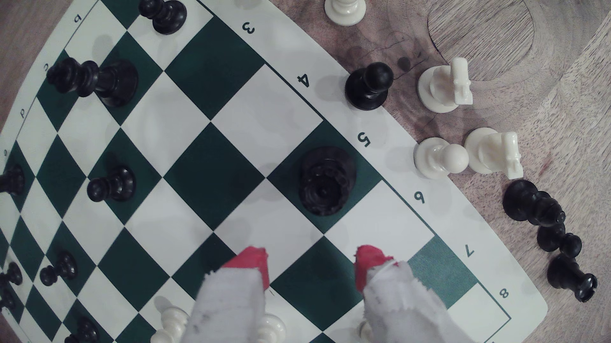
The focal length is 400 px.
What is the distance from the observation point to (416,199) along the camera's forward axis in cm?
17.5

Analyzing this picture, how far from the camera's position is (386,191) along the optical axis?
175mm

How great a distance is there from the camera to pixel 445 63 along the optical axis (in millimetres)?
168

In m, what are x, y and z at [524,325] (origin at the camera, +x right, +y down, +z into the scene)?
(0.117, 0.084, 0.182)

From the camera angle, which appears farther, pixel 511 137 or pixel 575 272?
pixel 575 272

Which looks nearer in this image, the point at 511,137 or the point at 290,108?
the point at 511,137

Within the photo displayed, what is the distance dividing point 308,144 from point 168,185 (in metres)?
0.072

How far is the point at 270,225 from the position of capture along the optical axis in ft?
0.589

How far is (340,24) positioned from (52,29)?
0.185 m

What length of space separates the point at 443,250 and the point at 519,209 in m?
0.043

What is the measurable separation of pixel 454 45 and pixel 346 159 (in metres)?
0.076

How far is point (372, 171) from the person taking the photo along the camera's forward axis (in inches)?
6.87

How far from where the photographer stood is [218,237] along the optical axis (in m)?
0.182

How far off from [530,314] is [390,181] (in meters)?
0.117

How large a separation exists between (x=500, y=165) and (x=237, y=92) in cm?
12.0

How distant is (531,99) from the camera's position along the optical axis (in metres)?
0.167

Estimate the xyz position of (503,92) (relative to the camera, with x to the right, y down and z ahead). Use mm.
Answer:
(89, -42, 168)

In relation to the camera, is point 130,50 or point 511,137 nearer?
point 511,137

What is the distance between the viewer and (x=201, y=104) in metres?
0.174

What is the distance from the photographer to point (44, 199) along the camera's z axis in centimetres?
18.6

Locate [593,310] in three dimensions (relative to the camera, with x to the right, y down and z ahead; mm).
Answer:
(181, 87, 180)

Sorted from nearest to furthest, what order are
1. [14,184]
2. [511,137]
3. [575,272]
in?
[511,137] < [575,272] < [14,184]

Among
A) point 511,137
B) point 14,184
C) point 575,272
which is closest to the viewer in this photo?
point 511,137
